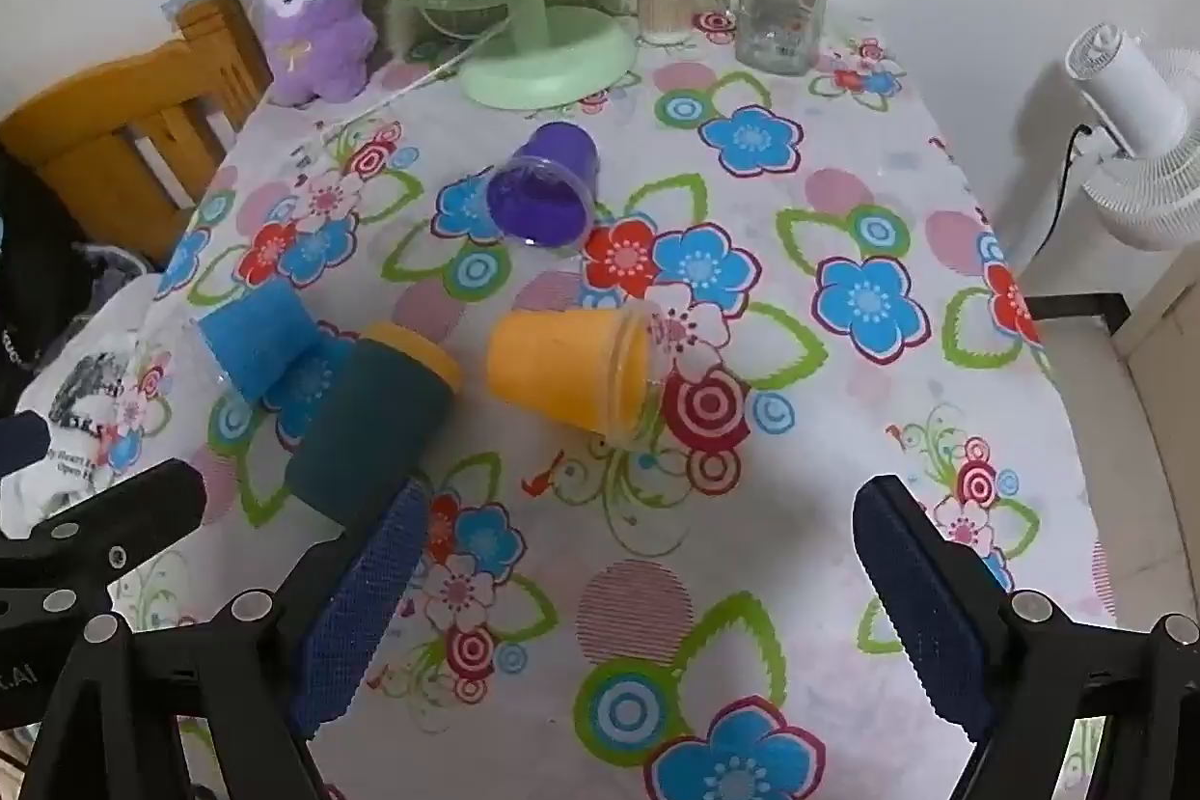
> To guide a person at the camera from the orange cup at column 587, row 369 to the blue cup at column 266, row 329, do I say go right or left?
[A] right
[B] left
B
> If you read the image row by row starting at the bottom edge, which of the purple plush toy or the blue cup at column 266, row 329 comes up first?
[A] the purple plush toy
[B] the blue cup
B
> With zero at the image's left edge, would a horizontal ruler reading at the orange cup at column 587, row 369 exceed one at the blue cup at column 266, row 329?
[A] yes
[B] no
A
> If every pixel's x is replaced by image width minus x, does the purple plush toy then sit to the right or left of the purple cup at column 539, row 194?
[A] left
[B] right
B
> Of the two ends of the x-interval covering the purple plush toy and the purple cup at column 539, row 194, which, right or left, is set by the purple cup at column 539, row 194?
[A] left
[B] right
B
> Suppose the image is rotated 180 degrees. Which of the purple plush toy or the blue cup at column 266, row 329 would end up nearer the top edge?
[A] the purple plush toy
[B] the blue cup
B
